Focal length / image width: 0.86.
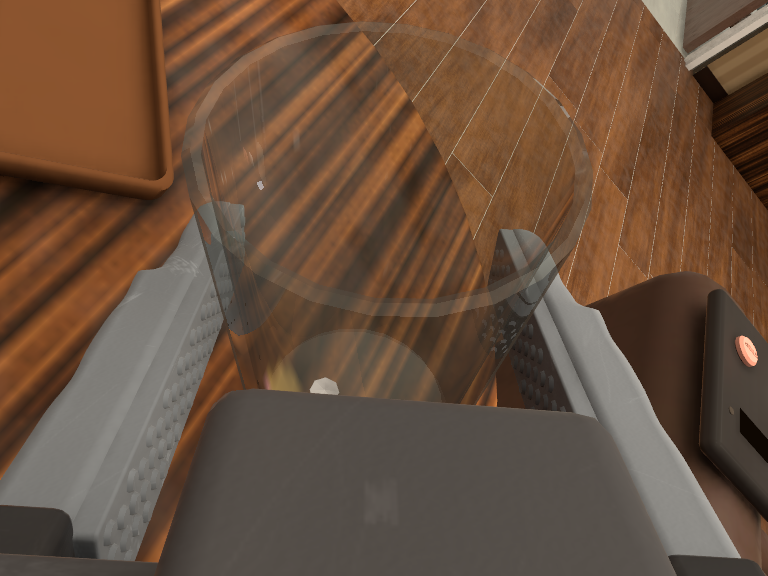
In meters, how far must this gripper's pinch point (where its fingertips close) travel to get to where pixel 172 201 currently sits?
0.118

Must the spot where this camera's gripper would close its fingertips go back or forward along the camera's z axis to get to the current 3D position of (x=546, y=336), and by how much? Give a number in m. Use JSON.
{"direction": "back", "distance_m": 0.045}

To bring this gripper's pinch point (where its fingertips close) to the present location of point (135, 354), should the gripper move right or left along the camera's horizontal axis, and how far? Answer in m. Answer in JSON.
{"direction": "left", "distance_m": 0.035}

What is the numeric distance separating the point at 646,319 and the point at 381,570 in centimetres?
56.8

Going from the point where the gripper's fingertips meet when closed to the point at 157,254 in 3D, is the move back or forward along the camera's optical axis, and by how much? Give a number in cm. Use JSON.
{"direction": "forward", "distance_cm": 7.4}

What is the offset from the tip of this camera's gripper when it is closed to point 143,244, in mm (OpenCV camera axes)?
(-84, -5, 72)

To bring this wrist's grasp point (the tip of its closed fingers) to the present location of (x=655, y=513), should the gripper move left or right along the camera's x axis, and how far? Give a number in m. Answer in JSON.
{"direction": "right", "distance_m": 0.039}

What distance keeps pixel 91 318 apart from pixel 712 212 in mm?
2646

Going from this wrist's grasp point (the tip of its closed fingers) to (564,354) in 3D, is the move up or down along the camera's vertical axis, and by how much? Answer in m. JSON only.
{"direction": "down", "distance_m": 0.023}

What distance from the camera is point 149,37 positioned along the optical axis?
267 millimetres

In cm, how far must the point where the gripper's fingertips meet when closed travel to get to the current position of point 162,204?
11.7

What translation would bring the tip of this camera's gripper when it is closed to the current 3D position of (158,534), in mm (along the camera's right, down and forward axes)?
(-67, 87, 38)

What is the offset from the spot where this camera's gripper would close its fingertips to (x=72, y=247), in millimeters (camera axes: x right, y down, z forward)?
(-101, -3, 54)

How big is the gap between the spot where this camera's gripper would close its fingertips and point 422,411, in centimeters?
12.0

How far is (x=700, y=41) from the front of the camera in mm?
2980

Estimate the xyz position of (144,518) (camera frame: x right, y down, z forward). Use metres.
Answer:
(-0.034, 0.033, 0.094)

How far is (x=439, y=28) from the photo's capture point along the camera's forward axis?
5.561 ft

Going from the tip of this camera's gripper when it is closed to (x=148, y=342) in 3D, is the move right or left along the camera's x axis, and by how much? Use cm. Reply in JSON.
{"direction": "left", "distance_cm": 3.4}

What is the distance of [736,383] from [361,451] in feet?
1.652

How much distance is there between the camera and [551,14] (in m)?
2.201
